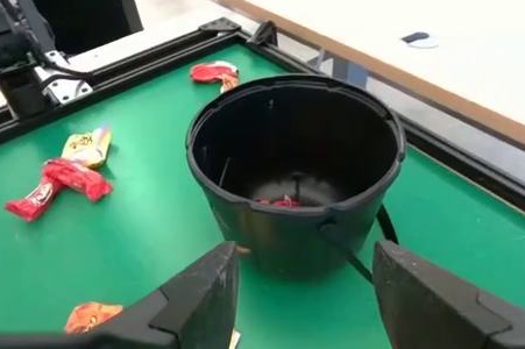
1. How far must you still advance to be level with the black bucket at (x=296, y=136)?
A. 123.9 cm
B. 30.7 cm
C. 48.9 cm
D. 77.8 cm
B.
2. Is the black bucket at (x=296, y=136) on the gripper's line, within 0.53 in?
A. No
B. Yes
A.
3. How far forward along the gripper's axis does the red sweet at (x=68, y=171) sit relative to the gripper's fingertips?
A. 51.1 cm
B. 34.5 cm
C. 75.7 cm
B.
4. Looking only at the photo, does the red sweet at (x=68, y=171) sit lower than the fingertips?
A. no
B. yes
A.
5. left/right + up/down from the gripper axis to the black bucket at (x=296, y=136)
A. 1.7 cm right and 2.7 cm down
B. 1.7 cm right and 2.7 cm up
A.
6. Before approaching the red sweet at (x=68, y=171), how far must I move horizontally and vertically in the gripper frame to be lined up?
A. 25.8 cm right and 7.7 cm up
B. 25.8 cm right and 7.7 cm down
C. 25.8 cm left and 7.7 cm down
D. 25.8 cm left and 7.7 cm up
C.
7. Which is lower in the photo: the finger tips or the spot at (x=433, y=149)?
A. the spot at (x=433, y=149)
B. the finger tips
B.
